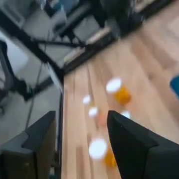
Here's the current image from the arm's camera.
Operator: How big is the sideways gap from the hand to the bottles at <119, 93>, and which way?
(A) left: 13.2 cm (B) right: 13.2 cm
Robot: (B) right: 13.2 cm
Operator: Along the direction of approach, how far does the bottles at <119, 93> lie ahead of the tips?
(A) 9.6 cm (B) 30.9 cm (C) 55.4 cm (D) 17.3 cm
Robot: (B) 30.9 cm
